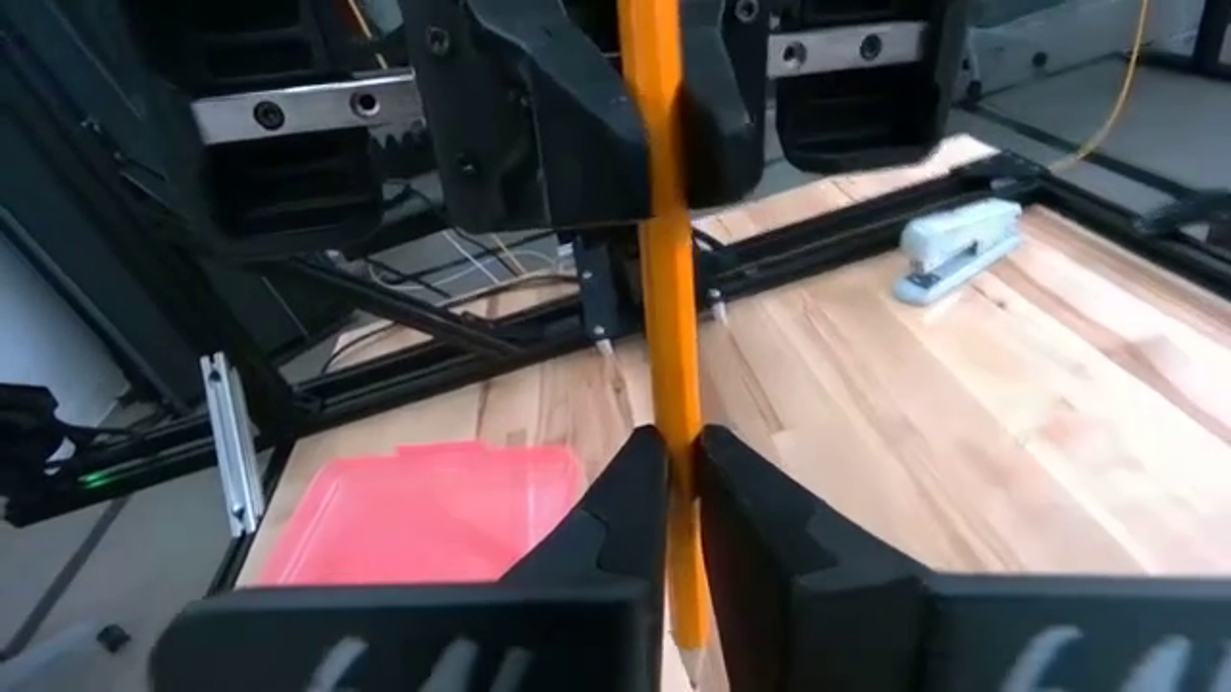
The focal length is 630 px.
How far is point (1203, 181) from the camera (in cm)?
199.3
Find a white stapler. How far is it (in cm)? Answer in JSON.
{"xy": [954, 241], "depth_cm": 49.9}
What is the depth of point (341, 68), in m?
0.121
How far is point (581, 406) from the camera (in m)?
0.512
